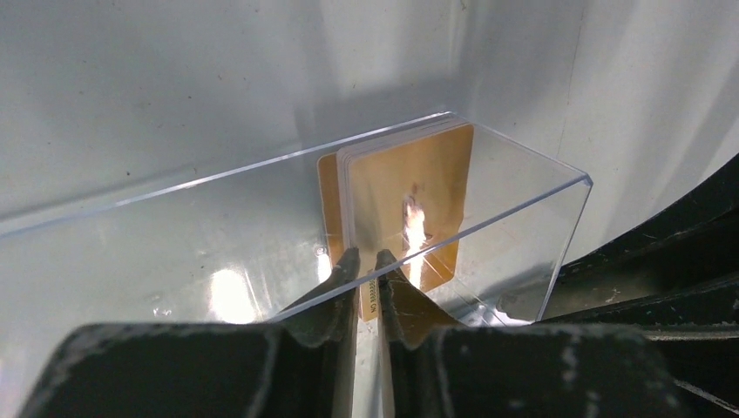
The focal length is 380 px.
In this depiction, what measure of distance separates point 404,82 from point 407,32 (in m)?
0.016

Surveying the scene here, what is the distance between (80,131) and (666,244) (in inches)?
7.31

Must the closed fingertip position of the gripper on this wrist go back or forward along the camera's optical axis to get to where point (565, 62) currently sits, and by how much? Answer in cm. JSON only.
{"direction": "forward", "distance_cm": 2.3}

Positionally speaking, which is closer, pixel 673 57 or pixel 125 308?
pixel 125 308

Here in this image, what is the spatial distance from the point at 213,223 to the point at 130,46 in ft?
0.186

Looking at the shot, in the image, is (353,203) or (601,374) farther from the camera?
(353,203)

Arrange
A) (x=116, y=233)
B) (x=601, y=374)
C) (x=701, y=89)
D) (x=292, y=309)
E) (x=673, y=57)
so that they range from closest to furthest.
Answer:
(x=601, y=374) < (x=292, y=309) < (x=116, y=233) < (x=673, y=57) < (x=701, y=89)

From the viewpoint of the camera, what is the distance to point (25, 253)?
0.101 meters

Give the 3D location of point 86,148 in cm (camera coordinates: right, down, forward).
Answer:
(-7.3, -1.6, 9.5)

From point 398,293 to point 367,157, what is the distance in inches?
2.26

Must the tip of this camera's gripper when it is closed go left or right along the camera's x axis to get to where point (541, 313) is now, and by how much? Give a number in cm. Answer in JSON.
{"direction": "right", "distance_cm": 7.5}

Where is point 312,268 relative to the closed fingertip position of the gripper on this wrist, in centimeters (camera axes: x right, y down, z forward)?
(-2.4, 0.6, 1.0)

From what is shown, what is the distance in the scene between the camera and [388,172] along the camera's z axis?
0.142 meters

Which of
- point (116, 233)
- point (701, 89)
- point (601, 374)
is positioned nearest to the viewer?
point (601, 374)

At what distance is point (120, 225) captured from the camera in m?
0.110

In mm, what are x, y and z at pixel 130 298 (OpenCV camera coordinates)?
(-80, 30, 123)

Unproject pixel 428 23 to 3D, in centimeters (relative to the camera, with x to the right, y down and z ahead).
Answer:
(1.9, -6.3, 12.6)

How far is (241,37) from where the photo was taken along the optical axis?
0.328ft

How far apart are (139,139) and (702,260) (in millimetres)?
185

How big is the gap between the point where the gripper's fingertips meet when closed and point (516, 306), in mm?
74

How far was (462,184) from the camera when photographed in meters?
0.157

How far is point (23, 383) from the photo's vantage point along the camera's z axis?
0.121 metres

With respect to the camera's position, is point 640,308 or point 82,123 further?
point 640,308

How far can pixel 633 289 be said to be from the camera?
14.4cm

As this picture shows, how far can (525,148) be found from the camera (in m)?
0.187

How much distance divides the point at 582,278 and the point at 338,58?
0.410 ft

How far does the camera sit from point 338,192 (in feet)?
0.466
